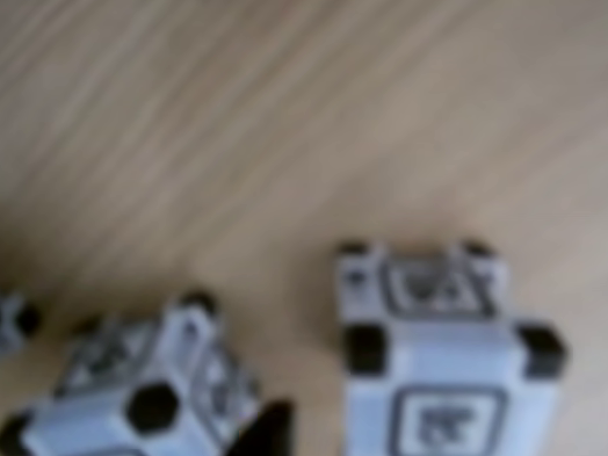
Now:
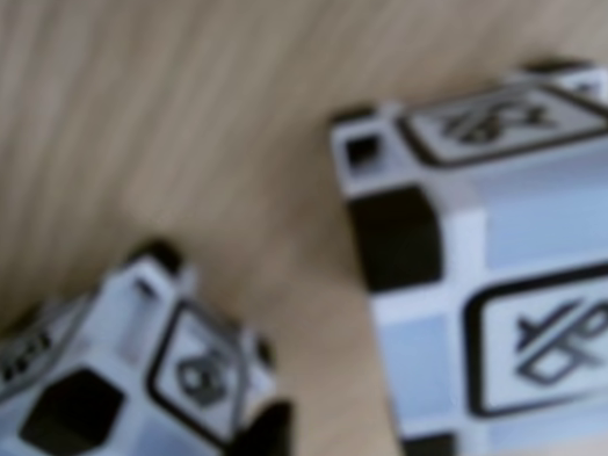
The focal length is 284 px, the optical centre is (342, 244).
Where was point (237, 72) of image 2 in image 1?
out of view
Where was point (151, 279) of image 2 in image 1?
moved
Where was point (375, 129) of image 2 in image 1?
moved
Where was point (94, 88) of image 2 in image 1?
out of view
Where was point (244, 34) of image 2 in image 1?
out of view
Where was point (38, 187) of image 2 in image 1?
[74, 2]
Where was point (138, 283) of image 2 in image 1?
moved
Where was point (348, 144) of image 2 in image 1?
moved
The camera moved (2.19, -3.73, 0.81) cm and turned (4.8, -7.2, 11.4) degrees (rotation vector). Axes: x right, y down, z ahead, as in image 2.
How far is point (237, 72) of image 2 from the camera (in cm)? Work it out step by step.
Match in image 1: out of view, so can't triangulate
Depth ≈ 9.8 cm
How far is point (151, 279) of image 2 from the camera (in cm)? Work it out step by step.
Match in image 1: it moved, so can't triangulate
Depth ≈ 10.5 cm
